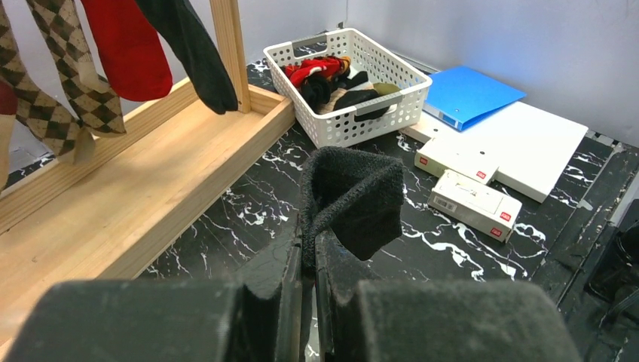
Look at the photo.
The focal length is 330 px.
**Question:** Any idea how wide the small white box seen at (464,199) is? Measure in centimeters.
**Answer:** 6.1

**Question:** Give me the depth of the argyle sock seen at (94,103). Measure in centimeters.
**Answer:** 43.8

**Question:** What's the as-the-crow-flies distance from the small white box seen at (464,199) to the argyle sock seen at (94,103)? Measure in centimeters.
**Answer:** 52.5

